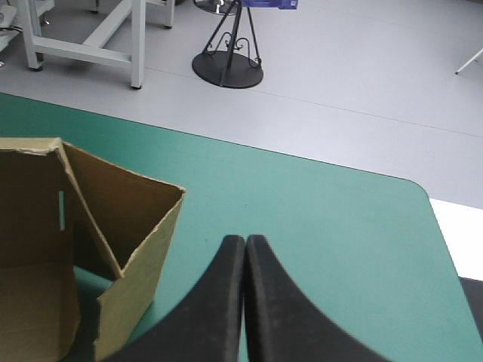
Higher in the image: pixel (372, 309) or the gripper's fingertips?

the gripper's fingertips

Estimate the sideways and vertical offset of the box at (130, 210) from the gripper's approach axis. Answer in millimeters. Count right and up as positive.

(-108, -97)

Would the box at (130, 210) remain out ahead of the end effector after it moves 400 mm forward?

no

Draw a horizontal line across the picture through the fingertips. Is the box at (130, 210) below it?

no

